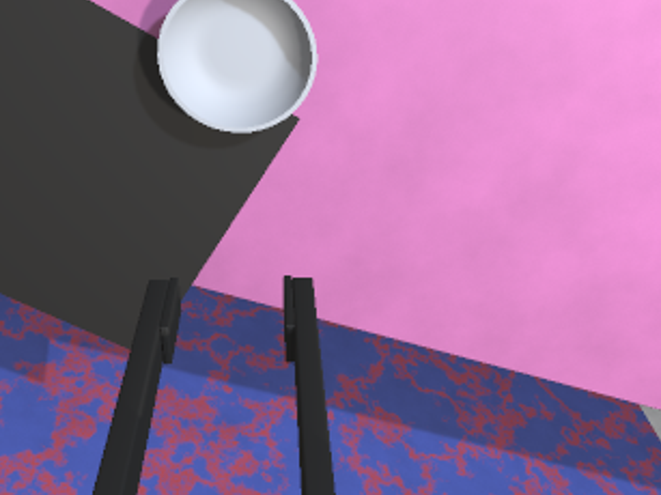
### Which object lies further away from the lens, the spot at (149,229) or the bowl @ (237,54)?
The spot at (149,229), I'd say.

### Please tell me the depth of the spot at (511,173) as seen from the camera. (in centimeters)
It's roughly 45.1 cm from the lens.

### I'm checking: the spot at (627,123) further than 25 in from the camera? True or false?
false

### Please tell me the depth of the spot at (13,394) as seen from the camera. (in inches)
The spot at (13,394) sits about 29.6 in away.

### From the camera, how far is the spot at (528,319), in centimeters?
Approximately 52.0 cm.

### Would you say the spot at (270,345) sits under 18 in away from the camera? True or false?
false

